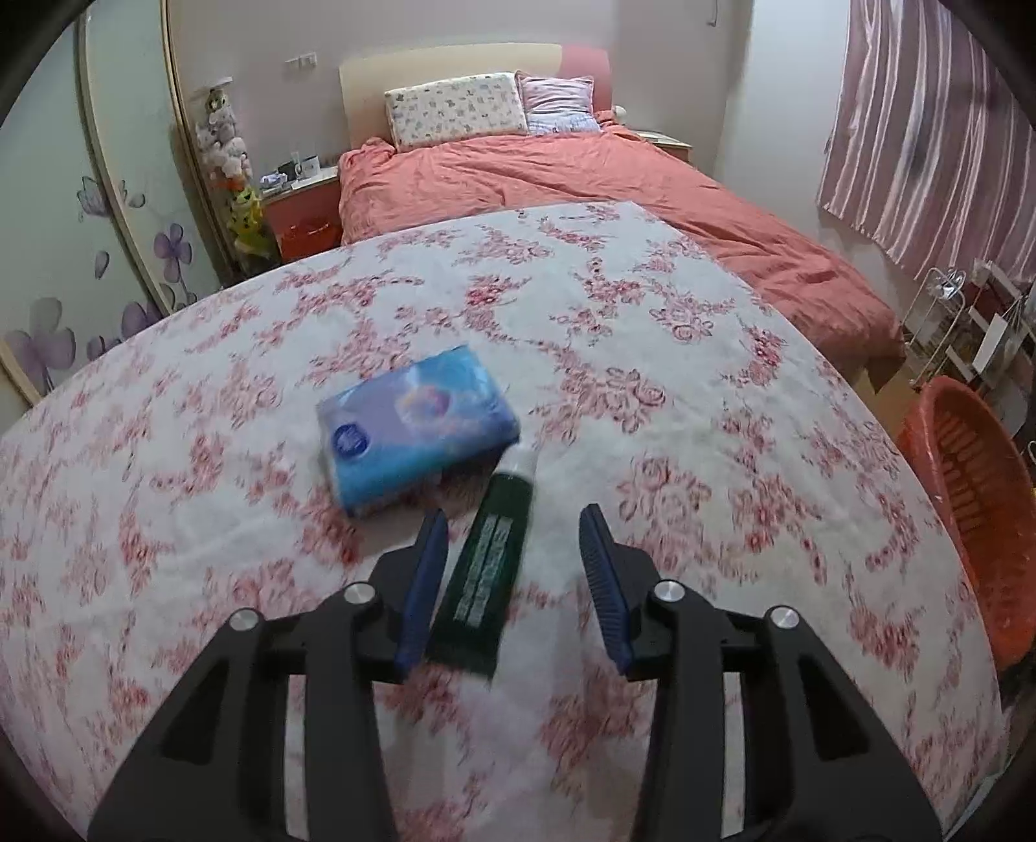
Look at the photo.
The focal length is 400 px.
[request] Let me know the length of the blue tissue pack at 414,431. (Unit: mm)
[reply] 72 mm.
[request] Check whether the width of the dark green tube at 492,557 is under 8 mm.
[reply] No.
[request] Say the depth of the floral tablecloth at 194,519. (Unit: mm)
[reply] 134 mm.
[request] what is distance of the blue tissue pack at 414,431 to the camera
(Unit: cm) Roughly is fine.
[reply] 14 cm.
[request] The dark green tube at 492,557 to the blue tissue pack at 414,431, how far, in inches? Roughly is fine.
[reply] 2 in.
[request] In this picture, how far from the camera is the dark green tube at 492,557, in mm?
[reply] 118 mm.
